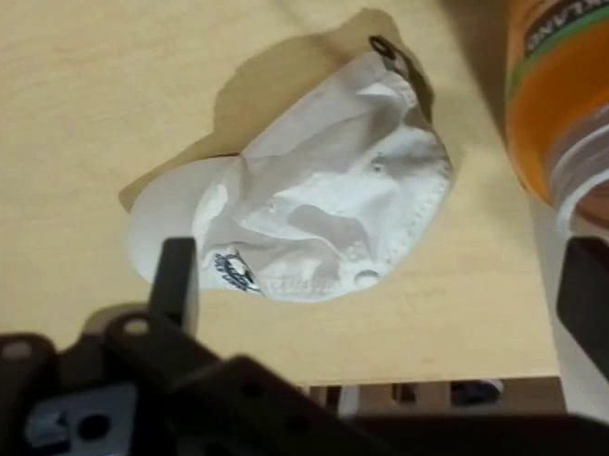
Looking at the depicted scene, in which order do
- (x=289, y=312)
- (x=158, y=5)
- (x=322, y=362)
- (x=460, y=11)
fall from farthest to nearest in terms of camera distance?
(x=322, y=362), (x=289, y=312), (x=158, y=5), (x=460, y=11)

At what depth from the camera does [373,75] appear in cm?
36.2

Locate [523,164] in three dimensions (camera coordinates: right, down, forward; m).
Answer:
(0.073, -0.021, 0.231)

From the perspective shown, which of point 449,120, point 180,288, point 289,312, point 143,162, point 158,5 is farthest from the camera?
point 289,312

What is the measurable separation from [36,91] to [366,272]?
0.27m

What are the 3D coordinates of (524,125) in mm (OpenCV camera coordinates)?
(71, -33, 222)

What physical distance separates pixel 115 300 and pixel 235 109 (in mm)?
336

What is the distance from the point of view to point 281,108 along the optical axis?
44.1 centimetres

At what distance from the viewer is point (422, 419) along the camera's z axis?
99 mm

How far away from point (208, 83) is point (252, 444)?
0.38 m

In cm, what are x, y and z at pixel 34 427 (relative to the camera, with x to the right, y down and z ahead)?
(-4.0, 2.9, 9.8)

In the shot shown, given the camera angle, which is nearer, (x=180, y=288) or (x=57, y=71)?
(x=180, y=288)

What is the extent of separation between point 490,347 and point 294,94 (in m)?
0.34

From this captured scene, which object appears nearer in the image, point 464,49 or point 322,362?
point 464,49

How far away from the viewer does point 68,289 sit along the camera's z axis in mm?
706

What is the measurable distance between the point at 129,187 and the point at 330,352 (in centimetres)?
28.6

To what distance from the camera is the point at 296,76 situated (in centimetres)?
41.8

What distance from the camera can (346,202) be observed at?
378 mm

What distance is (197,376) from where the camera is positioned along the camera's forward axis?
0.10 m

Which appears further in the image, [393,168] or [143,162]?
[143,162]

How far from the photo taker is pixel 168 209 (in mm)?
484

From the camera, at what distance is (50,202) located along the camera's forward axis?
581 mm

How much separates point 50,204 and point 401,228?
343 mm
